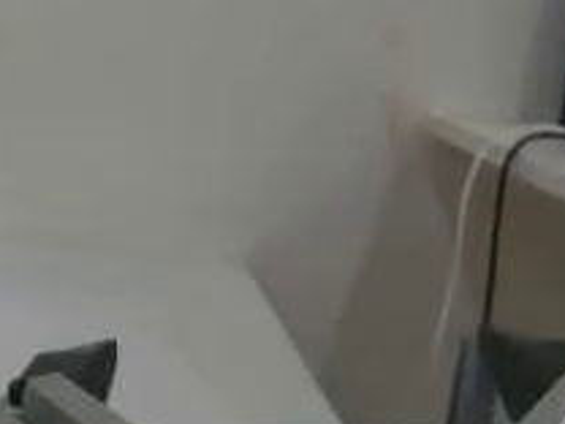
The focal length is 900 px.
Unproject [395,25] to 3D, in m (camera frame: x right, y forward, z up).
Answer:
(0.099, 0.784, 0.165)

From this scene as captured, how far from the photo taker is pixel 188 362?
1.844 ft

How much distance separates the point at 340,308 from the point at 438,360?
0.117 m

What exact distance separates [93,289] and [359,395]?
311 mm

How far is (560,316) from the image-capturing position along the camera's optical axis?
2.885 feet

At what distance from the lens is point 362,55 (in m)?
0.783

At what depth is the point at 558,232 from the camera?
33.65 inches

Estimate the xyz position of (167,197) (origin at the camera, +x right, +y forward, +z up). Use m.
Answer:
(-0.099, 0.770, 0.014)

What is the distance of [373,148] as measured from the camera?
31.80 inches

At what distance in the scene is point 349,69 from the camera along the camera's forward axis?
783mm

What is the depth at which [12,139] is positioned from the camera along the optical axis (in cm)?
72.4

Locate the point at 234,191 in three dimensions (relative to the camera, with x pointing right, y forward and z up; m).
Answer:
(-0.042, 0.784, 0.019)

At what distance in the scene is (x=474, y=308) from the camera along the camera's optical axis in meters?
0.870

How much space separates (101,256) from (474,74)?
369 mm

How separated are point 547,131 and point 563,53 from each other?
189 millimetres

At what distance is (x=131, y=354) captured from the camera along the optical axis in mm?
540
